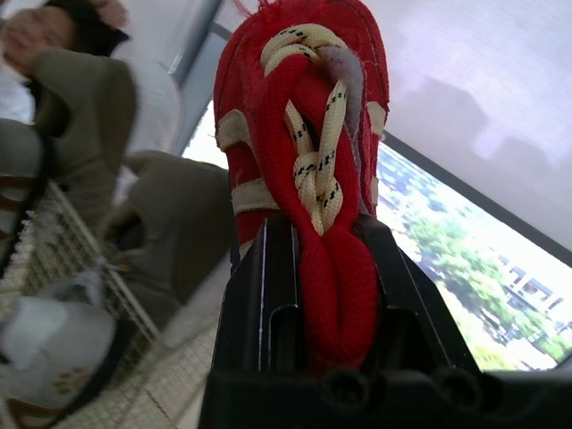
Q: what is distance of the surface at (101, 240) to the camera
Answer in cm.
A: Roughly 25.9 centimetres.
Q: Distance of the surface at (135, 98) from the lens in cm?
A: Roughly 31.7 centimetres.
Q: Report the depth value at the surface at (70, 260). Answer in cm.
A: Roughly 32.2 centimetres.
Q: The surface at (38, 353) — depth in cm?
A: Roughly 19.4 centimetres.
Q: Say how far the surface at (150, 327) is from the surface at (70, 260). Answer in cm.
A: Roughly 14.3 centimetres.
